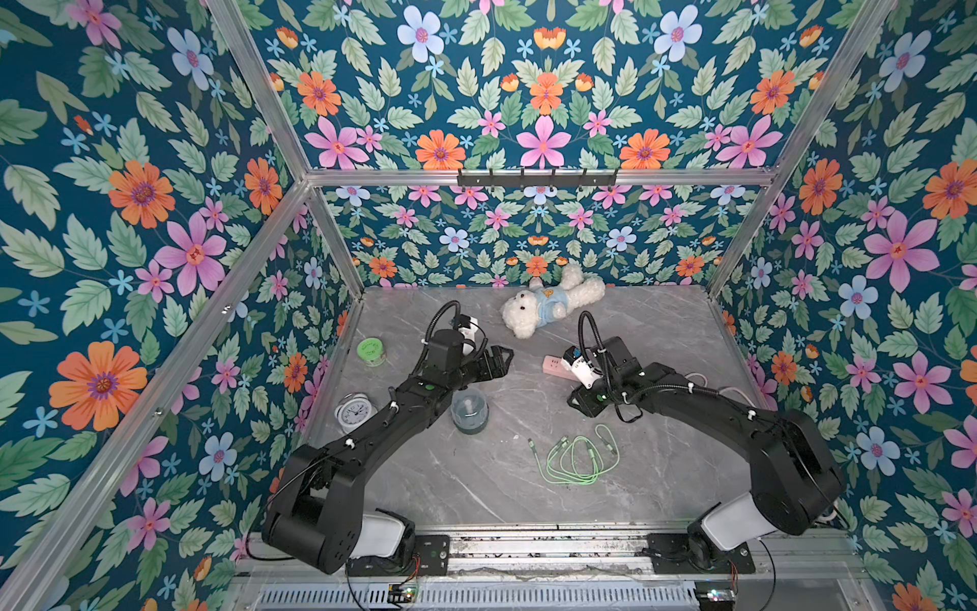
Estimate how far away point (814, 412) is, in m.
0.868
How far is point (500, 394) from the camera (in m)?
0.990
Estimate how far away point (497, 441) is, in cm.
90.7
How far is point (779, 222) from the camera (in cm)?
97.1
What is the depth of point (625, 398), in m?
0.645
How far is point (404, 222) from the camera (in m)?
1.073
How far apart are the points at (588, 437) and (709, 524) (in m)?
0.320
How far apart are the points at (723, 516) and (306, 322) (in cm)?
103.7
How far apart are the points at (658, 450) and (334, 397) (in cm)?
84.0
